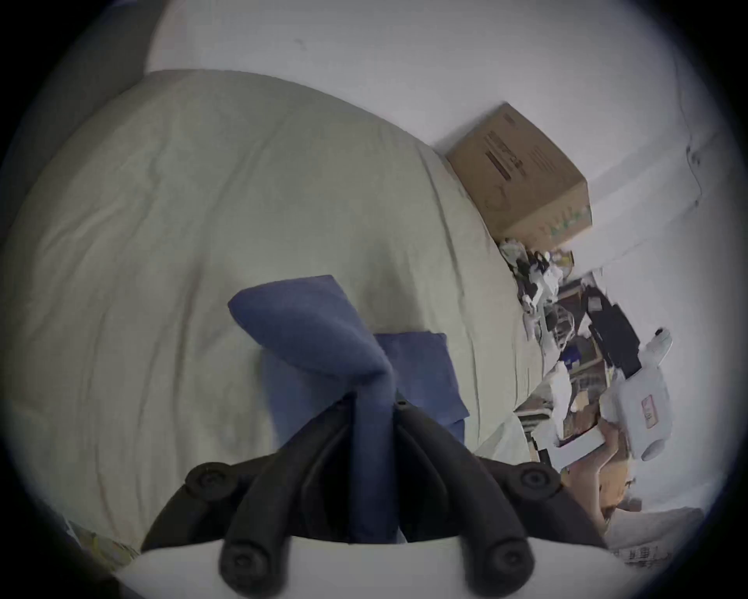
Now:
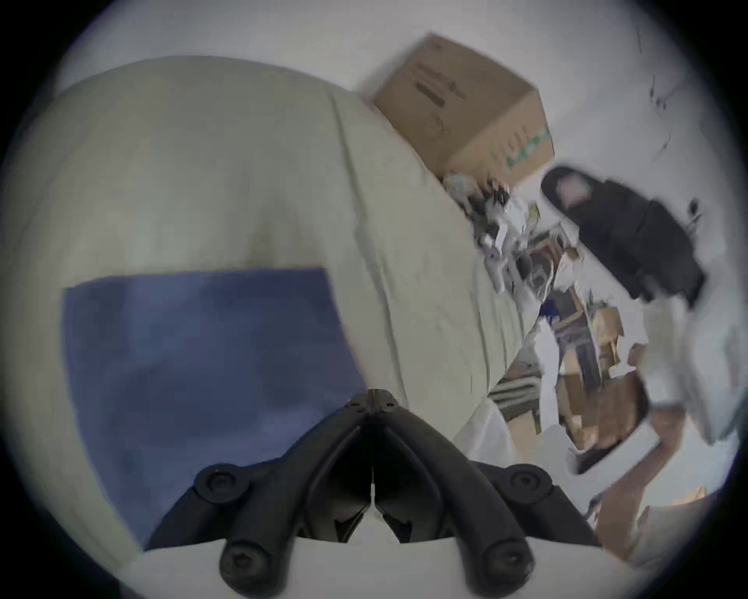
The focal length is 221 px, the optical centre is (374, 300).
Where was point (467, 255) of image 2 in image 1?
[511, 314]
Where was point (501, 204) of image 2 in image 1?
[542, 271]
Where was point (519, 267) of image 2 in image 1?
[548, 321]
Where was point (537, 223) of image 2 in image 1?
[570, 272]
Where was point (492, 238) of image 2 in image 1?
[531, 298]
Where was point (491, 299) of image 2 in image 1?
[523, 348]
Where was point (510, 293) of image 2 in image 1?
[538, 341]
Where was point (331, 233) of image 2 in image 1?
[446, 307]
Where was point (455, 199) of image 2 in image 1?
[507, 262]
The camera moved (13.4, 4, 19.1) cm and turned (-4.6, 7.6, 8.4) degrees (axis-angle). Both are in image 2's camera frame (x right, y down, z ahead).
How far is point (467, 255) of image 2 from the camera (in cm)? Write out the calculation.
Match in image 1: (511, 314)
Lens distortion: too large to triangulate
Estimated depth ≈ 49.4 cm
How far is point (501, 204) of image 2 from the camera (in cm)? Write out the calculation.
Match in image 1: (542, 271)
Lens distortion: too large to triangulate
Estimated depth ≈ 58.6 cm
